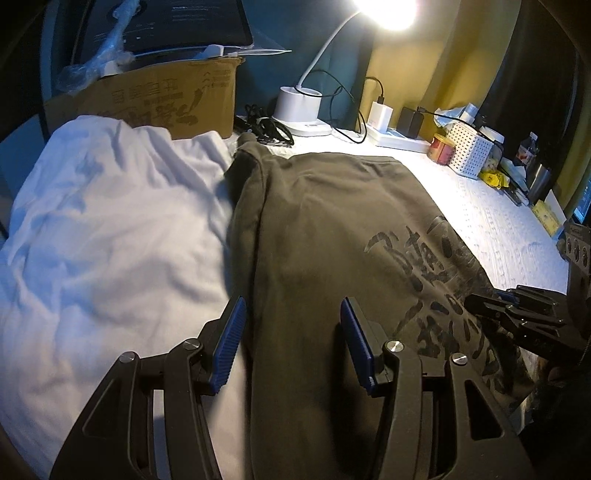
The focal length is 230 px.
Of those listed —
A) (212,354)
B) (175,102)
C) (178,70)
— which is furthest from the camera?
(175,102)

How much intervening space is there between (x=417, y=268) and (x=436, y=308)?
0.04 metres

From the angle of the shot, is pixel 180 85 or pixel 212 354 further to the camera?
pixel 180 85

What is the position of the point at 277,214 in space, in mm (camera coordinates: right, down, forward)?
(-11, -21, 157)

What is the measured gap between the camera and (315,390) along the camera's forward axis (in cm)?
9.4

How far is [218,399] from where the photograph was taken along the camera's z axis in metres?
0.09

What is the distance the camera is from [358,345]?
0.08 metres

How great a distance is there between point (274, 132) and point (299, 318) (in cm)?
29.6

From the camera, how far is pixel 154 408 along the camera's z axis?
2.98 inches

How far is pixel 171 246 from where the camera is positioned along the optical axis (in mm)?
141

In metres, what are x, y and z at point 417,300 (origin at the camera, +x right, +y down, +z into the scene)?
(0.089, 0.040, 0.142)

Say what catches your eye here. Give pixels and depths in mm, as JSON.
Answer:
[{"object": "crumpled white garment", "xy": [110, 229], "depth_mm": 122}, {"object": "cardboard box", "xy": [166, 100], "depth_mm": 203}, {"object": "olive-brown shirt", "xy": [332, 229], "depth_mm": 174}]

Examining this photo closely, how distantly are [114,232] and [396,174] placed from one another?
12.30 inches

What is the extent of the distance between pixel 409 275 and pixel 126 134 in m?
0.29

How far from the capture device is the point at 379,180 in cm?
26.5

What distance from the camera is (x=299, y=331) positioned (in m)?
0.11

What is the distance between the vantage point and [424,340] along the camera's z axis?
120 millimetres

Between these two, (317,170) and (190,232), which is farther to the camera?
(317,170)
